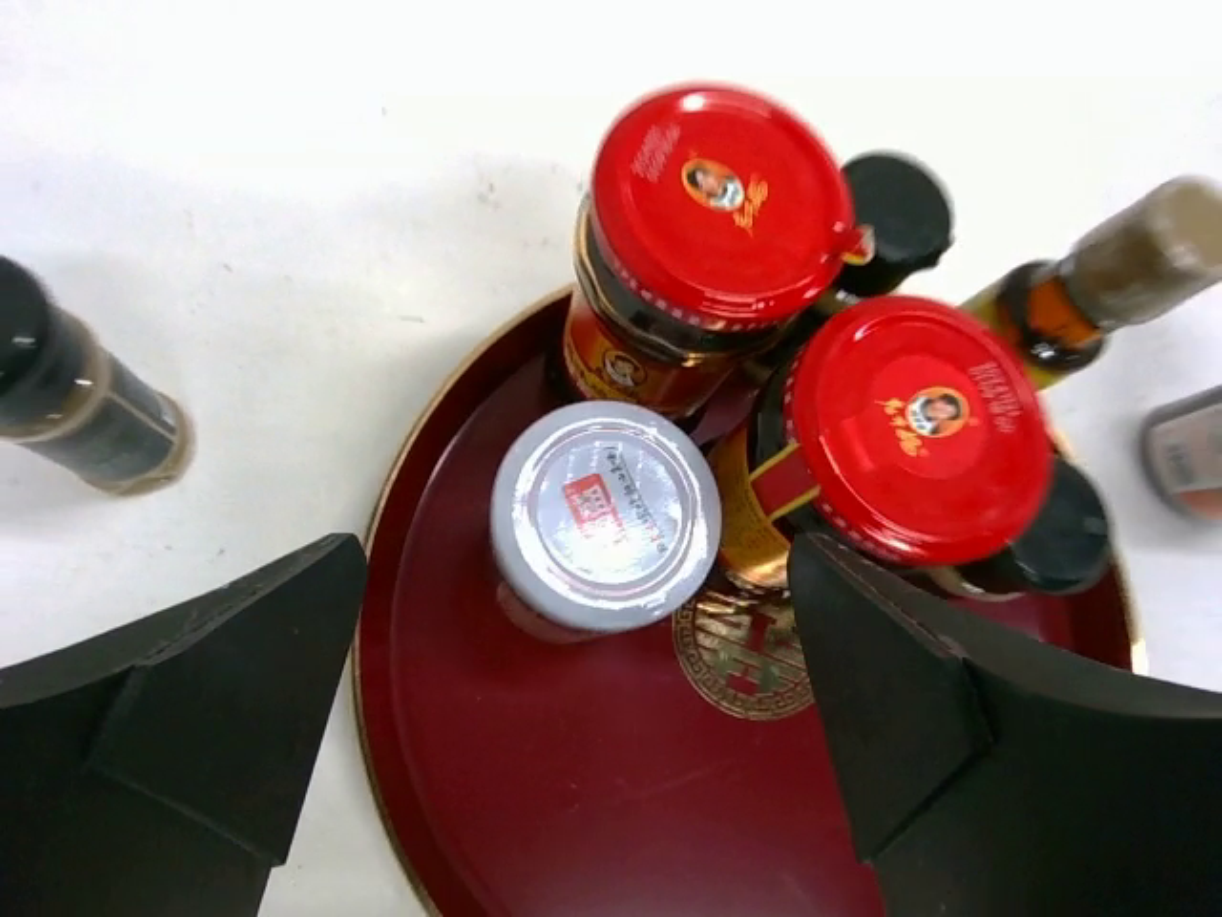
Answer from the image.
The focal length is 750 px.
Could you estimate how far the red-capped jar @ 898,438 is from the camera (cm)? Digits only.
17.1
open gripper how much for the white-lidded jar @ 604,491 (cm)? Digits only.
6.1
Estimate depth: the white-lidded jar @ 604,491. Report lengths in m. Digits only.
0.197
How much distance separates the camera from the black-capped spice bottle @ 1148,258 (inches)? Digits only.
7.2
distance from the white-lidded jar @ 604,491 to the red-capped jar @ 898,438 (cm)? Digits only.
7.3
